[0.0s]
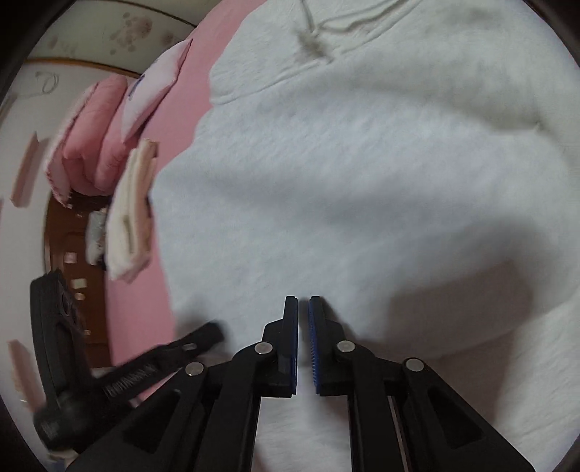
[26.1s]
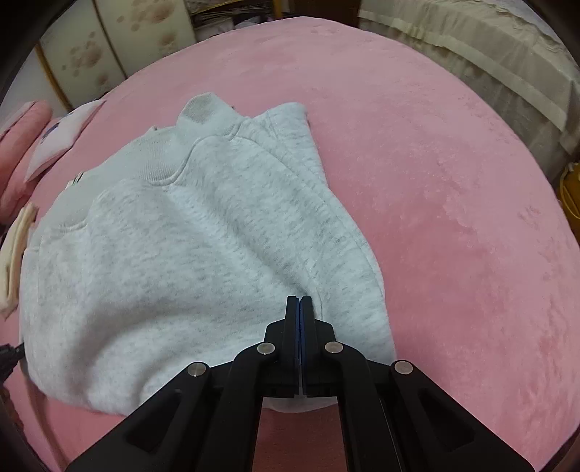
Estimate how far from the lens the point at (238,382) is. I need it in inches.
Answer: 2.4
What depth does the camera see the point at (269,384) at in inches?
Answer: 2.6
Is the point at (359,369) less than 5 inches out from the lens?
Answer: yes
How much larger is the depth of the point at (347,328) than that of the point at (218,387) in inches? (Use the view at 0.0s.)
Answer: 2.0
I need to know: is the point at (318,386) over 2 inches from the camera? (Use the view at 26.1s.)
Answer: yes
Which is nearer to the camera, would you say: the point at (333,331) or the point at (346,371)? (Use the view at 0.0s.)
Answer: point at (346,371)
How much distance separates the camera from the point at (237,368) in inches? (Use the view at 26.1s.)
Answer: 2.7
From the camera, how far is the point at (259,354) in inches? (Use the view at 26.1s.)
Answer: 3.0
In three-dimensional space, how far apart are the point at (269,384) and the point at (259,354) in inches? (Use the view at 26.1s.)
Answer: 0.5
